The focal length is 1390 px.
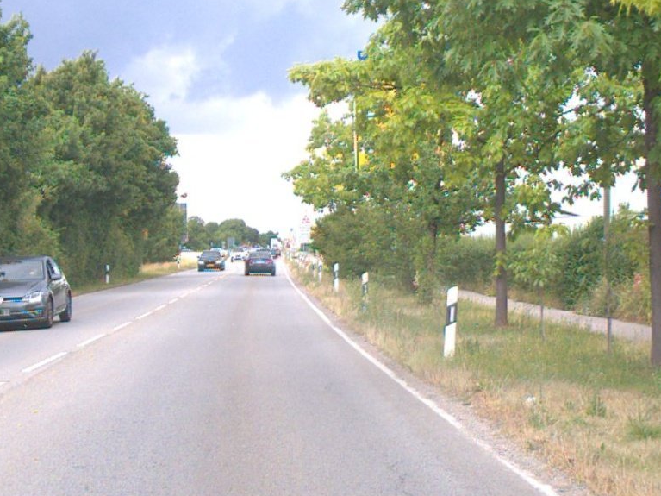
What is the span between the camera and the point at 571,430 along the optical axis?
10720 millimetres

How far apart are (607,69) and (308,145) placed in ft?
146

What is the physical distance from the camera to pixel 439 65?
1598cm

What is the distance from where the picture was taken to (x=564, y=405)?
1264 centimetres

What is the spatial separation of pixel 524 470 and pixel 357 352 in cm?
1080

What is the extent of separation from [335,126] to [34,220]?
14.5 m

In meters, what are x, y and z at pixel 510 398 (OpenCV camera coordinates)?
(1.67, 1.34, 13.11)

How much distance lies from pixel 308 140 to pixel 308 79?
3265 centimetres

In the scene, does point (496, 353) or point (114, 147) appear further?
point (114, 147)

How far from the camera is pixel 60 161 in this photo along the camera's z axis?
5149 centimetres

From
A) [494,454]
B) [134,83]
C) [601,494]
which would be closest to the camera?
[601,494]

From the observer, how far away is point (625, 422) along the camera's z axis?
37.1 ft

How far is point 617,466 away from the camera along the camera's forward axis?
9.04 metres

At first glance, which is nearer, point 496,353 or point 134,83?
point 496,353

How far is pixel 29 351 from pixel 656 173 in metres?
9.94

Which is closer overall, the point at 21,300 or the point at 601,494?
the point at 601,494

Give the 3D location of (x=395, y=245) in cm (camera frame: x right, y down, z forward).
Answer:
(188, -8, 4052)

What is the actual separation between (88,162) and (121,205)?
50.9 feet

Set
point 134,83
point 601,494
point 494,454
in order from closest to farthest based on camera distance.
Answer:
point 601,494
point 494,454
point 134,83

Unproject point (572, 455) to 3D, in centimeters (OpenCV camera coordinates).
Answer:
(167, 137, 974)

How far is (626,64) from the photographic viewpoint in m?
13.6

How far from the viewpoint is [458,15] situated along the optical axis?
45.7 feet

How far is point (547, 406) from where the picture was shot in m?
11.7
